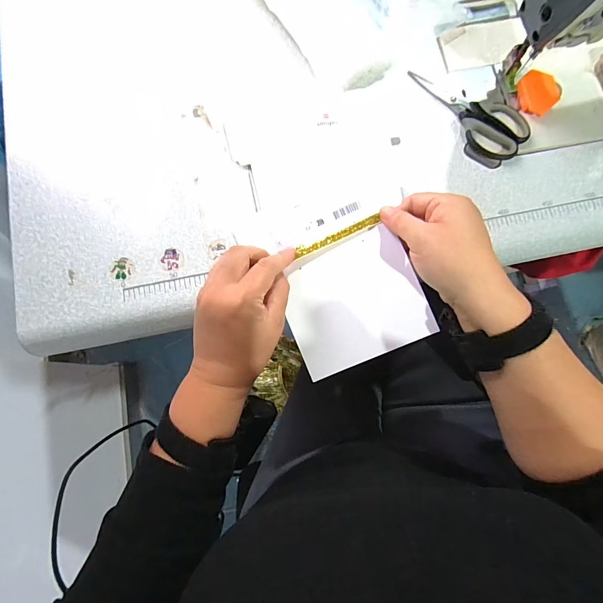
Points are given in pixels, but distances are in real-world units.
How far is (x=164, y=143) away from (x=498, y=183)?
36.6 cm

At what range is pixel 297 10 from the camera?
38.9 cm

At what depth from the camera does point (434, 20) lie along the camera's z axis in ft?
1.312

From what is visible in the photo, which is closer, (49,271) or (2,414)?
(49,271)

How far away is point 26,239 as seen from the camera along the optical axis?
0.338 meters

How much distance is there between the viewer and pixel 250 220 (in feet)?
1.137

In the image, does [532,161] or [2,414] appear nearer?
[532,161]

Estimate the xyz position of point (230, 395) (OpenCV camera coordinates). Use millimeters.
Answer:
(-59, 78, 280)

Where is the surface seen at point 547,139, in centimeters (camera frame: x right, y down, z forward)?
(27.6, -18.2, 37.8)

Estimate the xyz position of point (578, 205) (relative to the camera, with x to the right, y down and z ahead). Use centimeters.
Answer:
(30.1, -10.5, 36.7)

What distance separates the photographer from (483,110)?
0.376 metres

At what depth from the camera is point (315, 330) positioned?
32.9 centimetres

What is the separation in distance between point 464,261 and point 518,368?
9.4 centimetres

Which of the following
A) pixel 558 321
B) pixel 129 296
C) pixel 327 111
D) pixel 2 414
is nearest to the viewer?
pixel 129 296

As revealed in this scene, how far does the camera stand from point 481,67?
39.6 centimetres

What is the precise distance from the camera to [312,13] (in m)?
0.390

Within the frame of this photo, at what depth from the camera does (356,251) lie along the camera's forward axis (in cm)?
32.7

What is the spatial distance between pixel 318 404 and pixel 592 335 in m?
1.047

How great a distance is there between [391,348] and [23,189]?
0.408 meters

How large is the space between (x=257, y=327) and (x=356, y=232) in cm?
13.6

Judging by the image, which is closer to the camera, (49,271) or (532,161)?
(49,271)

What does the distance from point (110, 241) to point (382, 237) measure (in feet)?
0.892

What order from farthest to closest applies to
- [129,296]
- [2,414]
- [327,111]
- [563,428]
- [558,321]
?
[558,321], [2,414], [327,111], [129,296], [563,428]
